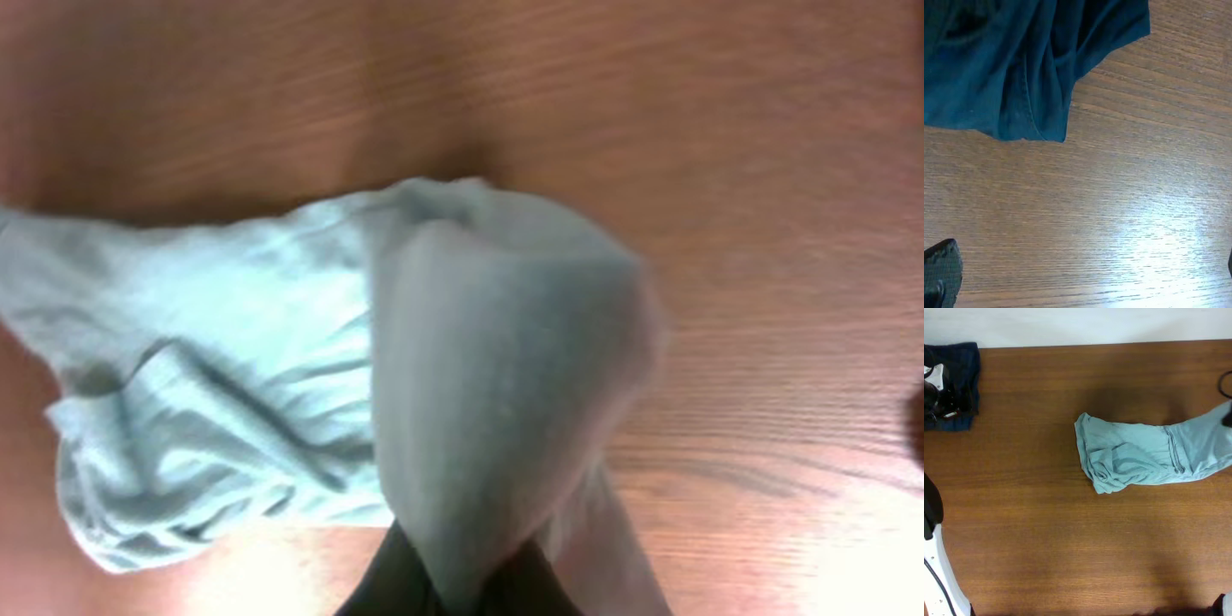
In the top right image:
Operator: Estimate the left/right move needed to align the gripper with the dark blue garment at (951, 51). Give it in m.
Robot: To line the gripper up with the dark blue garment at (951, 51), it needs to move 0.062 metres left.
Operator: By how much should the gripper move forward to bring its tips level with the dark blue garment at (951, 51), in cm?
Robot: In the gripper's forward direction, the gap from the tips to the dark blue garment at (951, 51) measures 5.4 centimetres.
